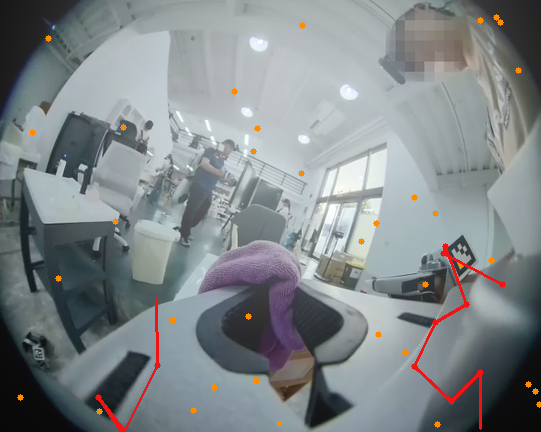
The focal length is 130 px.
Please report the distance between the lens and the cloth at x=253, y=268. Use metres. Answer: 0.08 m
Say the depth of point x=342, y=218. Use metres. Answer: 4.14 m
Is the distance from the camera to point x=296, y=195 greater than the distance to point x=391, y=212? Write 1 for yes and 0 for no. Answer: 1
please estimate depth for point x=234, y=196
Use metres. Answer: 1.18 m
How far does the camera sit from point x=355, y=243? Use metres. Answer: 3.30 m
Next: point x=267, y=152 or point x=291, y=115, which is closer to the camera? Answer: Point x=291, y=115
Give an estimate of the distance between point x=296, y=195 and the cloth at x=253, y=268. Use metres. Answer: 6.76 m
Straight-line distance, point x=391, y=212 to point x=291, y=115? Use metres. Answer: 5.42 m
